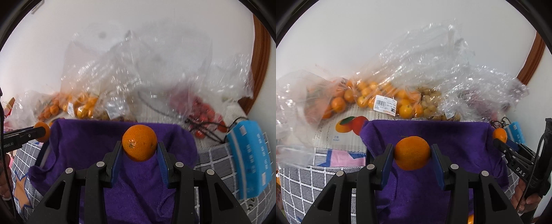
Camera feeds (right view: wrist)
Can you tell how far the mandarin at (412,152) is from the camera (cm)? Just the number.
10.2
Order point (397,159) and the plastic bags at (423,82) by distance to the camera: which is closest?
point (397,159)
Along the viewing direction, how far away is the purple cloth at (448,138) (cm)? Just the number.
23.6
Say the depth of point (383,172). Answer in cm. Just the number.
7.0
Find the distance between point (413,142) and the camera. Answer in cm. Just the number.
11.0
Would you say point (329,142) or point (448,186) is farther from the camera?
point (329,142)
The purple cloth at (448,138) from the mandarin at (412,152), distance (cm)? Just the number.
15.9
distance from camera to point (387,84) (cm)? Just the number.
22.1
